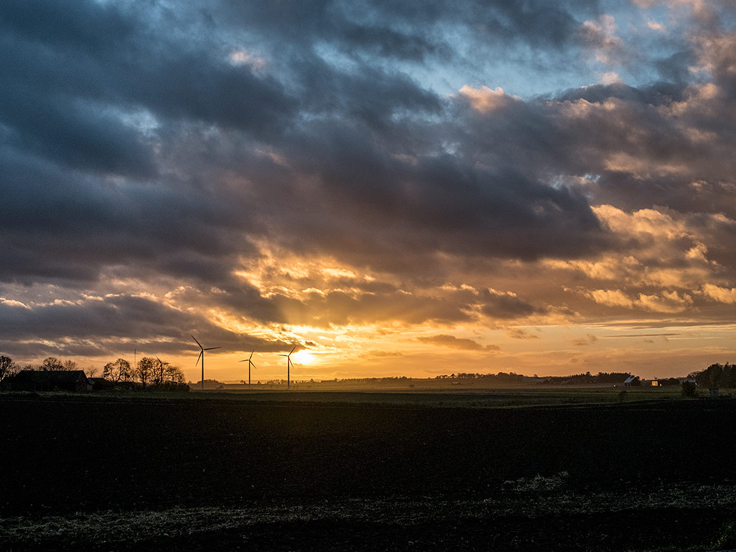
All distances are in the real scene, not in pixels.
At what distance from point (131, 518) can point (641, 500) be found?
24.0m

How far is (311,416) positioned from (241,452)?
26617 mm

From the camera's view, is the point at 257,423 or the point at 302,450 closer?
the point at 302,450

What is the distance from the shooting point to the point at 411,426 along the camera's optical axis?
2580 inches

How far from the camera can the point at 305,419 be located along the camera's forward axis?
71.9m

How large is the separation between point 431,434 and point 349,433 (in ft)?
25.0

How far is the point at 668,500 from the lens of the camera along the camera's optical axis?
99.6 feet

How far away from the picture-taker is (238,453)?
48554mm

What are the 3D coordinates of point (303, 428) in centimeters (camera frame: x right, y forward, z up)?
(-636, 6366, -1523)

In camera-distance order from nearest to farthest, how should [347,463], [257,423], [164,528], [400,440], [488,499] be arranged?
[164,528]
[488,499]
[347,463]
[400,440]
[257,423]

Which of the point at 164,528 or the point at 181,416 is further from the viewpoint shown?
the point at 181,416

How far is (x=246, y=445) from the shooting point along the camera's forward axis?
52.5 metres

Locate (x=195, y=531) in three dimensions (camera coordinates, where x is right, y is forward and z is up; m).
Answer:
(-6.98, 26.41, -10.46)

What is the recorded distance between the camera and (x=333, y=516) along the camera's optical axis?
28994 millimetres

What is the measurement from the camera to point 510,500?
32.5m

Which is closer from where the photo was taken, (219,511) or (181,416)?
(219,511)

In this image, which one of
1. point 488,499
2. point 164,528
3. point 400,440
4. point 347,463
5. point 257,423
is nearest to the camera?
point 164,528

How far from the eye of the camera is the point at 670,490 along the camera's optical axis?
3322 cm

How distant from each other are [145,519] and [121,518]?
1.15m

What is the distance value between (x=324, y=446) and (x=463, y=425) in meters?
19.9

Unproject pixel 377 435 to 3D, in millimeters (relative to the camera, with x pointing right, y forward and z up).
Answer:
(914, 58028, -14653)

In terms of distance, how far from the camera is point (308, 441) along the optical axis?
5456 centimetres

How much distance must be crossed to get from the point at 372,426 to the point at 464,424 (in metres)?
9.96
